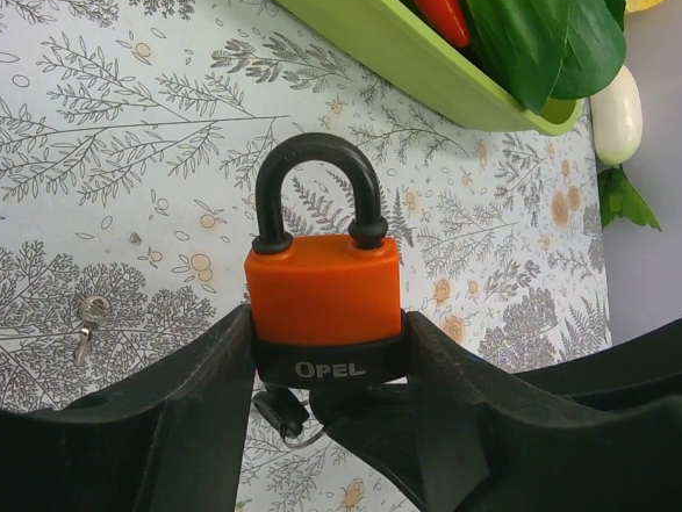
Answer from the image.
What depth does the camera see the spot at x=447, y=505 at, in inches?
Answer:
Its depth is about 3.7 in.
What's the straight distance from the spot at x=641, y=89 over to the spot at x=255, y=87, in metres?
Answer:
Straight line: 0.544 m.
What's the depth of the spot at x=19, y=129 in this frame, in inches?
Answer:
About 8.1 in from the camera.
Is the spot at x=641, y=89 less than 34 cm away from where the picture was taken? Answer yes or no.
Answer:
No.
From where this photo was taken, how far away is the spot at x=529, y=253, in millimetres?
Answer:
Maybe 479 mm.
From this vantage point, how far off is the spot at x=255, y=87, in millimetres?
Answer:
That's 284 mm.
